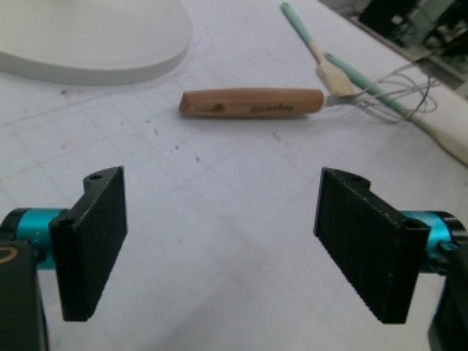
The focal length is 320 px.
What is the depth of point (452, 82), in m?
2.58
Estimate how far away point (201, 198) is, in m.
0.17
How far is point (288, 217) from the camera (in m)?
0.19
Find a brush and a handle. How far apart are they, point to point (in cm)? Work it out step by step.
Brush: pixel (334, 78), depth ≈ 32.5 cm
Handle: pixel (256, 103), depth ≈ 22.3 cm
Difference across the image ≈ 11.2 cm
Depth difference = 32.5 - 22.3 = 10.2 cm
Total distance = sqrt(difference across the image^2 + depth difference^2) = sqrt(11.2^2 + 10.2^2) = 15.1 cm
